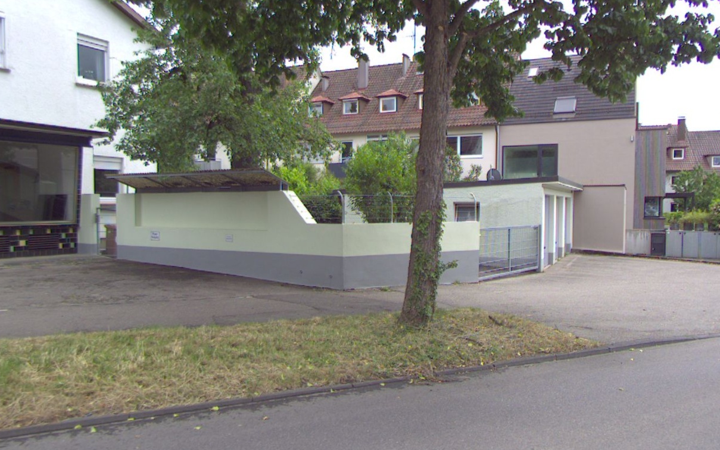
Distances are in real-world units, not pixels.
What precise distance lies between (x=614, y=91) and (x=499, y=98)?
6.40ft

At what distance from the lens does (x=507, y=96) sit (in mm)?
9599

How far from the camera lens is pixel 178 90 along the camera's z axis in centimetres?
1358

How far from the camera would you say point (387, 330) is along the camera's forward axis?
6781 mm

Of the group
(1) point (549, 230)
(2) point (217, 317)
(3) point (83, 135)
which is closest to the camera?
(2) point (217, 317)

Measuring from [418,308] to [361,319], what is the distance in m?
0.82

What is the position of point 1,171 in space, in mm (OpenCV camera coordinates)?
(-11198, -1606, 17929)

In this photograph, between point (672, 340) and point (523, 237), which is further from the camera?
point (523, 237)

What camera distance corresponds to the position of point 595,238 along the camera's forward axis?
23.8 metres

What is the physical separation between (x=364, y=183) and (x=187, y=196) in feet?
13.7

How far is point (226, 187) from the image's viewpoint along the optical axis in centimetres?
1269

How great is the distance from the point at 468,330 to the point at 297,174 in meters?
21.8

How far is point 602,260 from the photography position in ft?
61.8

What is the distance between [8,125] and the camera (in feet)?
42.8

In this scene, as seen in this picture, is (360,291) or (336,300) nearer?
(336,300)

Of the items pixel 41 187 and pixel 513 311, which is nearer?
pixel 513 311

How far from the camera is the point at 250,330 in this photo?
22.3 ft

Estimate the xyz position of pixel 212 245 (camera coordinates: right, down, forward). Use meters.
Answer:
(-3.22, 0.44, 12.69)

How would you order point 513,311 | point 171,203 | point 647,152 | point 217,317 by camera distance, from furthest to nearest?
1. point 647,152
2. point 171,203
3. point 513,311
4. point 217,317

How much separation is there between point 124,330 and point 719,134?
2795 inches

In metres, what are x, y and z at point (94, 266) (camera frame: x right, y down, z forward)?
(-5.40, 0.82, 11.72)

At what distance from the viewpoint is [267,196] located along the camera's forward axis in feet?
39.1

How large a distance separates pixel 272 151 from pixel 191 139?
1893mm
